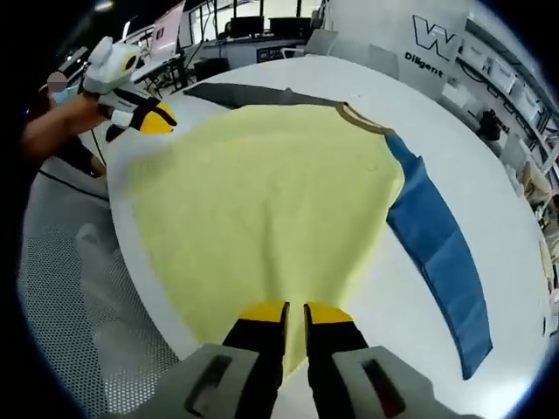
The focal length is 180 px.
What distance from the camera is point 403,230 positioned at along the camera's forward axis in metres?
0.19

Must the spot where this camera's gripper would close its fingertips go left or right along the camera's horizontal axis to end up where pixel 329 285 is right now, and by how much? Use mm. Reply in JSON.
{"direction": "right", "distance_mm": 24}

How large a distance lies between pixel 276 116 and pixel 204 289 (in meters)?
0.28

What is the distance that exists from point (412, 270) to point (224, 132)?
0.33m

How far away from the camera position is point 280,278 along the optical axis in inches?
6.11

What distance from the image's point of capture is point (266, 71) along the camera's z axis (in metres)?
0.47

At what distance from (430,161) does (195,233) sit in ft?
1.32

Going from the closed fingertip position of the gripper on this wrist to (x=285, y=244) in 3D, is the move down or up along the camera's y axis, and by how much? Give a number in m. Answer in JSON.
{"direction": "up", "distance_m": 0.031}

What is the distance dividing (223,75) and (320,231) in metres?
0.64

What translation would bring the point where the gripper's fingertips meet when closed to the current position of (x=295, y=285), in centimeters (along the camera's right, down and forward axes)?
(-0.7, 0.2, 2.6)

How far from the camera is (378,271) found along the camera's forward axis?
0.546ft

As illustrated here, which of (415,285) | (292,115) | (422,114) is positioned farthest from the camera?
(422,114)

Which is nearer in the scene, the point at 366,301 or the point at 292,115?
the point at 366,301

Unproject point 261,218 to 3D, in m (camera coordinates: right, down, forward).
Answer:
(-0.029, 0.000, 0.188)

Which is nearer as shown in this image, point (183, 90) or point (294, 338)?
point (294, 338)

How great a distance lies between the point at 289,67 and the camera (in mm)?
505

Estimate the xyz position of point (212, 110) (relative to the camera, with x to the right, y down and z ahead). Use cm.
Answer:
(-16.2, -22.7, 31.2)

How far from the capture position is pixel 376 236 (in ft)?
0.56

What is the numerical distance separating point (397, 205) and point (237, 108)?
335mm

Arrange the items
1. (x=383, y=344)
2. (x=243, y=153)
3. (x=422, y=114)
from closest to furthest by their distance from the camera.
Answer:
(x=383, y=344) → (x=243, y=153) → (x=422, y=114)

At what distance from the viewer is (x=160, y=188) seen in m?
0.20

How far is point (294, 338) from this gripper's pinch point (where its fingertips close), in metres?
0.04

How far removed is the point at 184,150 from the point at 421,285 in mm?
370

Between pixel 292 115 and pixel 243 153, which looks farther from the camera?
pixel 292 115

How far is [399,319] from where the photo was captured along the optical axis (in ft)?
0.46

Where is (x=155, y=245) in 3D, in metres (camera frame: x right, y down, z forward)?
(-0.153, 0.030, 0.166)

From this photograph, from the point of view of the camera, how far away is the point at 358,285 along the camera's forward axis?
15.9 cm
